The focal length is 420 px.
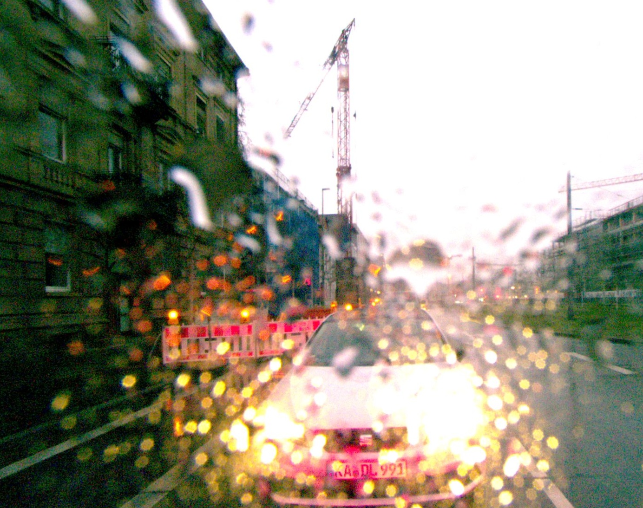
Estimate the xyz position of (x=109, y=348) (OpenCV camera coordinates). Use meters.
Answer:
(-6.39, 3.06, 14.54)

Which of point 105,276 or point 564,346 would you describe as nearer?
point 564,346

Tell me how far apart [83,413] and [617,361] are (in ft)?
34.6

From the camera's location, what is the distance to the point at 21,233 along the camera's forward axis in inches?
478

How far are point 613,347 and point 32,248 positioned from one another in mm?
15920

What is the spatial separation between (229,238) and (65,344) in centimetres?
1214

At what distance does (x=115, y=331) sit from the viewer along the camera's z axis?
638 inches

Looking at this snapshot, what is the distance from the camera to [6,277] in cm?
1160

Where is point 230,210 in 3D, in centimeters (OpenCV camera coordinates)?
(-459, -222, 2500)

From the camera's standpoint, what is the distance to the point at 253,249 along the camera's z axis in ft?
91.6

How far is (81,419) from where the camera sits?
22.8ft

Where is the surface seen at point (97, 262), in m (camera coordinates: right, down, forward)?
(-6.54, 0.39, 14.56)

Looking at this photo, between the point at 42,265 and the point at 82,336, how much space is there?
226cm

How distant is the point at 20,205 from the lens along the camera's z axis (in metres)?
12.2

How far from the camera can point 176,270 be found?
1905 centimetres

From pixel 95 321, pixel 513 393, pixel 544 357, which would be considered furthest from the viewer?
pixel 95 321

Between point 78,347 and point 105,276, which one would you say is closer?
point 78,347

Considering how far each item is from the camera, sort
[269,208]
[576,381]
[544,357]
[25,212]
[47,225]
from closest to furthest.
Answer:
[576,381] < [544,357] < [25,212] < [47,225] < [269,208]

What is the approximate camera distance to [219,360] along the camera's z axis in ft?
36.7

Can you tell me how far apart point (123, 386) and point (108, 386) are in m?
0.29

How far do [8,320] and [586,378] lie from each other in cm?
1304

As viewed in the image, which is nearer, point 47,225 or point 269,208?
point 47,225

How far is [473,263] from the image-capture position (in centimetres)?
6458
